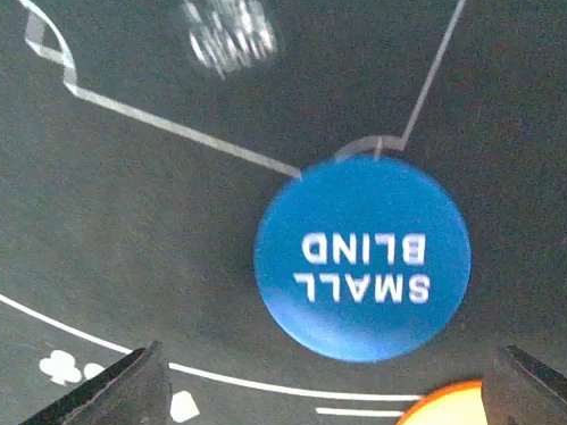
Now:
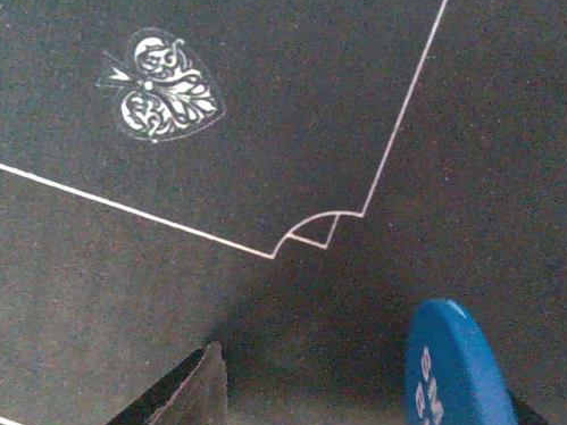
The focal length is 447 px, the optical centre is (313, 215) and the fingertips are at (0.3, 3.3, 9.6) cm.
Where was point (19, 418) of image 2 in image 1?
[86, 329]
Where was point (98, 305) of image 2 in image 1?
[161, 222]
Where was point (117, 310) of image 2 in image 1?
[178, 228]
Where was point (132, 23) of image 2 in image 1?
out of view
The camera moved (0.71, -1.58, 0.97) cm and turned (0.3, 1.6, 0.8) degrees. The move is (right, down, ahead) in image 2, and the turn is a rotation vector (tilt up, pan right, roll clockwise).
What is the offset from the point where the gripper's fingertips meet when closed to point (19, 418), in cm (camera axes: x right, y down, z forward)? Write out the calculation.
Same point in image 1: (86, 329)
Lens distortion: small
Without the rotation = (86, 329) rotated by (-0.3, -1.6, -0.8) degrees = (71, 336)
Disparity in y = 336 − 418 = -82 px
Pixels from centre = 336 − 215 = 121 px
Depth = (focal length × move down − pixels from centre × move ahead) ÷ disparity = (447 × (-1.58) − 121 × 0.97) ÷ (-82) = (-706.26 − 117.37) ÷ (-82) = -823.63 ÷ (-82) = 10.0 cm
Right of the camera = (x − centre x) × depth ÷ focal length = (19 − 313) × 10.0 ÷ 447 = -6.6 cm
Down from the camera = (y − centre y) × depth ÷ focal length = (418 − 215) × 10.0 ÷ 447 = 4.5 cm
Offset = (right, down, depth) − fingertips = (-6.6, 4.5, 10.0) − (0.3, 3.3, 9.6) = (-6.9, 1.2, 0.4) cm
Between the fingers? no
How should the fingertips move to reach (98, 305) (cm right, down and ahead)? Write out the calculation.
Same point in image 1: (161, 222)
Lens distortion: small
Without the rotation = (161, 222) rotated by (-0.3, -1.6, -0.8) degrees = (147, 227)
Disparity in y = 227 − 305 = -78 px
Pixels from centre = 227 − 215 = 12 px
Depth = (focal length × move down − pixels from centre × move ahead) ÷ disparity = (447 × (-1.58) − 12 × 0.97) ÷ (-78) = (-706.26 − 11.64) ÷ (-78) = -717.9 ÷ (-78) = 9.2 cm
Right of the camera = (x − centre x) × depth ÷ focal length = (98 − 313) × 9.2 ÷ 447 = -4.4 cm
Down from the camera = (y − centre y) × depth ÷ focal length = (305 − 215) × 9.2 ÷ 447 = 1.9 cm
Offset = (right, down, depth) − fingertips = (-4.4, 1.9, 9.2) − (0.3, 3.3, 9.6) = (-4.7, -1.4, -0.4) cm
Between the fingers? maybe
